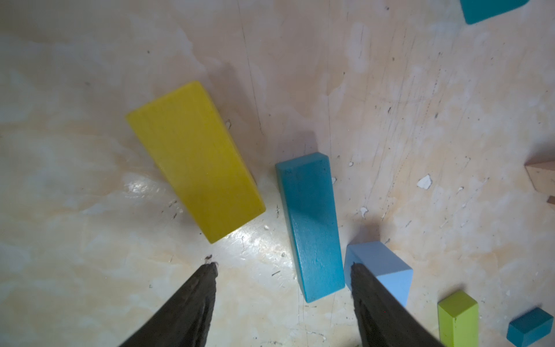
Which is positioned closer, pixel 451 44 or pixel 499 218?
pixel 451 44

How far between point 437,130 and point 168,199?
183 mm

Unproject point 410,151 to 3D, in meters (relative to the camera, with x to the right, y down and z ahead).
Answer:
(0.093, -0.010, 0.138)

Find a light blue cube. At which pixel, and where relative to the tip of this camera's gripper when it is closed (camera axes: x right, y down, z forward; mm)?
(387, 270), offset (68, 11, 26)

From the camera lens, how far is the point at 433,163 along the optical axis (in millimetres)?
146

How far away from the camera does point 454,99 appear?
137 mm

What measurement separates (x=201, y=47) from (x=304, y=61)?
5.3 cm

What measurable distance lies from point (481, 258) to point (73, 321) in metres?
0.323

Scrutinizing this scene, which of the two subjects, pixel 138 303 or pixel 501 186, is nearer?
pixel 138 303

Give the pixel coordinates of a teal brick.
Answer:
(312,228)

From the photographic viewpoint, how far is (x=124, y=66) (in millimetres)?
87

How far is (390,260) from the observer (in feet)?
0.424

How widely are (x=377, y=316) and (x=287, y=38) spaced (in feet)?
0.400

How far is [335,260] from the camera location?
124 mm

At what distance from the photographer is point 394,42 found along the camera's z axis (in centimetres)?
11.7

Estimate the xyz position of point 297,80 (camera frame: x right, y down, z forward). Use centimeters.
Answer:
(1.0, -4.5, 10.8)

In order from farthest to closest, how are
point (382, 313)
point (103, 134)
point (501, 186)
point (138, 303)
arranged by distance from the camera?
point (501, 186) > point (138, 303) > point (103, 134) > point (382, 313)

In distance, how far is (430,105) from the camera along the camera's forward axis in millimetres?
134

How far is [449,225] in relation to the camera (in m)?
0.167
